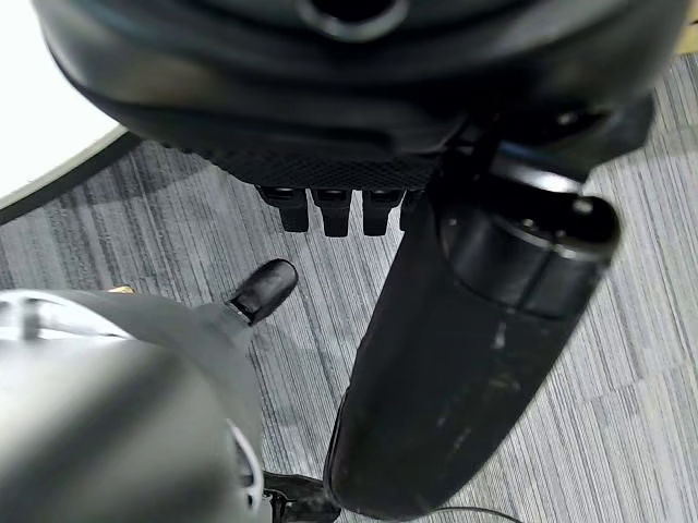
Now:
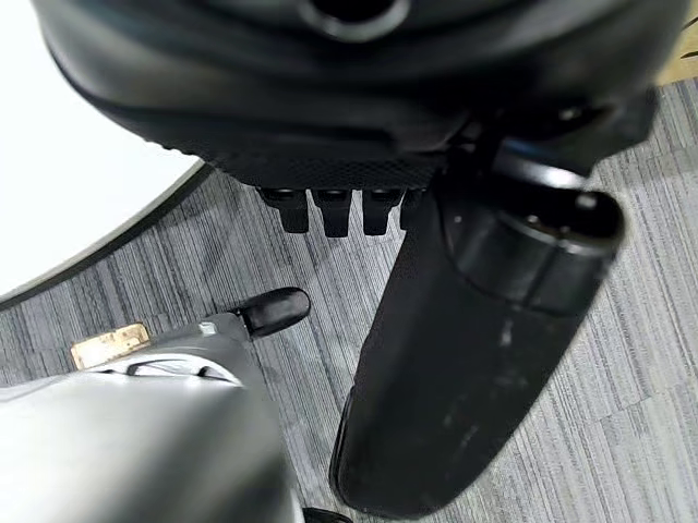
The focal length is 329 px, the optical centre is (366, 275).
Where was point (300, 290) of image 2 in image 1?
[288, 262]
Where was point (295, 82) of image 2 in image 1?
on the gripper
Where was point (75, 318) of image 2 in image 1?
[62, 278]
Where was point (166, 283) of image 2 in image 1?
[154, 246]
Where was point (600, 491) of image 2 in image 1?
[588, 471]
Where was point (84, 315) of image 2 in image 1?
[71, 275]
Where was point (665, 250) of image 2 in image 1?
[666, 231]
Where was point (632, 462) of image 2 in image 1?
[621, 443]
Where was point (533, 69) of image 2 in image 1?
on the gripper
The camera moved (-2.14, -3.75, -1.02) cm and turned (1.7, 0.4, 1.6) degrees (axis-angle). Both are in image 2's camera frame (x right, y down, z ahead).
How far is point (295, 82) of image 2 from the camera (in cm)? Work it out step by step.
Match in image 1: it moves with the camera, so can't triangulate
Estimated depth ≈ 4.5 cm
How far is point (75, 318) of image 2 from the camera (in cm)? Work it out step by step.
Match in image 1: (62, 278)
Lens distortion: small
With the camera's turn undone = (62, 278) rotated by (-1.7, -0.4, -1.6) degrees = (58, 296)
Disparity in y = 296 - 318 = -22 px
Pixels from centre = 296 - 275 = 21 px
Depth = (focal length · move down - pixels from centre · move ahead) / disparity = (329 · (-3.75) - 21 · (-1.02)) / (-22) = (-1233.75 - (-21.42)) / (-22) = -1212.33 / (-22) = 55.1 cm
